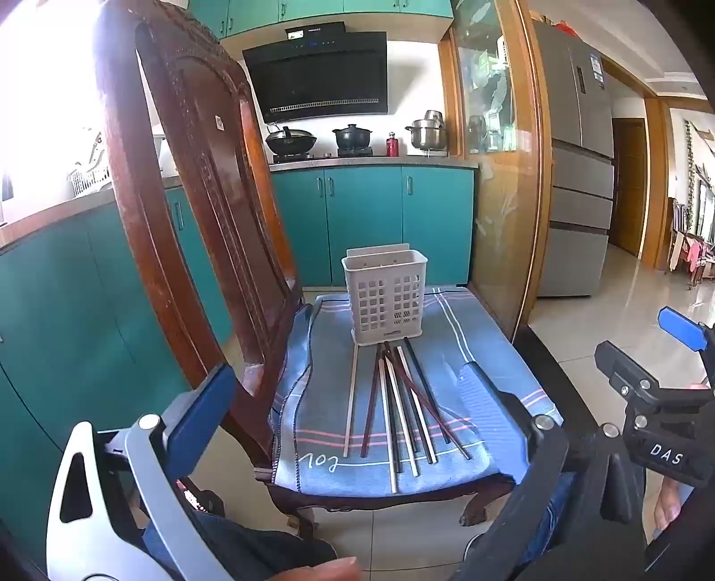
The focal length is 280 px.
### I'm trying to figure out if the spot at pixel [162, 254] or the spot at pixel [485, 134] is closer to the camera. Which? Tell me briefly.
The spot at pixel [162, 254] is closer.

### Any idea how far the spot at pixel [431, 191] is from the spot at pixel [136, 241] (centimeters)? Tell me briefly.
roughly 142.5 centimetres

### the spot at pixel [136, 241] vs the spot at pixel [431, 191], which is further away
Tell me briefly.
The spot at pixel [431, 191] is the farther one.

